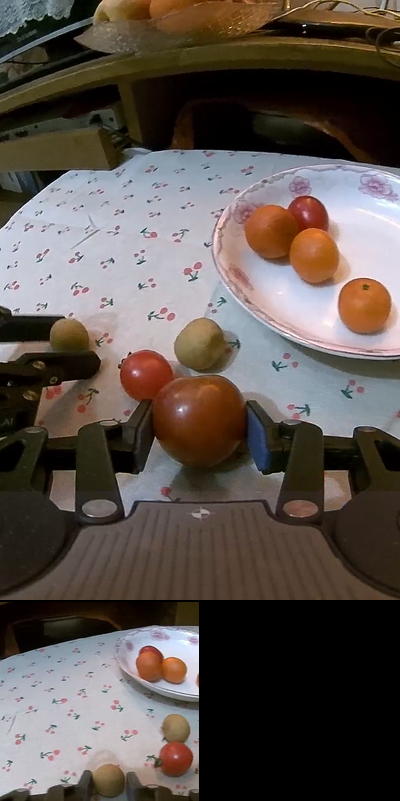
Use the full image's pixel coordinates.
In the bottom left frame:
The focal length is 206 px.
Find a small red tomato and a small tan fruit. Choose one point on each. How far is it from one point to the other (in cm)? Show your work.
Small red tomato: pixel (176, 759), depth ~ 15.5 cm
Small tan fruit: pixel (108, 779), depth ~ 14.5 cm
Gap in the image plane ~ 5.5 cm
Depth gap = 15.5 - 14.5 = 1.0 cm
Straight-line distance = sqrt(gap in the image plane**2 + depth gap**2) = sqrt(5.5**2 + 1.0**2) = 5.6 cm
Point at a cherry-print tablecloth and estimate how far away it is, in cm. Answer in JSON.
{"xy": [11, 713], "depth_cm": 22.2}
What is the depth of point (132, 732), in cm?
20.2
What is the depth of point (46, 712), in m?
0.222
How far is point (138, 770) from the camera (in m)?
0.174
